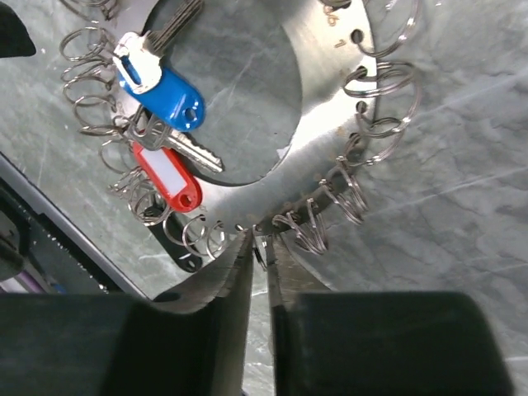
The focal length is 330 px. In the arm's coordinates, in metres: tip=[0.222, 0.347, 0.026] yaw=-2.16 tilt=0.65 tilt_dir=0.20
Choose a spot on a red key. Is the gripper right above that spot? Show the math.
Red key: pixel (162, 165)
Spot straight below the gripper: (273, 223)
Gap right in the picture ≈ -0.060 m
Gap up in the picture ≈ 0.024 m
Picture right, in the arm's axes = (cos(yaw), sin(yaw)) = (cos(-2.16), sin(-2.16)) = (-0.556, -0.831)
Picture up, in the arm's axes = (-sin(yaw), cos(yaw)) = (0.831, -0.556)
Move = gap right · picture right + gap up · picture up = -0.060 · (-0.556, -0.831) + 0.024 · (0.831, -0.556) = (0.053, 0.037) m
Target = tip + move = (0.222, 0.347) + (0.053, 0.037) = (0.275, 0.384) m
Distance to move = √(0.053² + 0.037²) = 0.065 m
Lined up (within 0.02 m)? 0.065 ≥ 0.02, so no
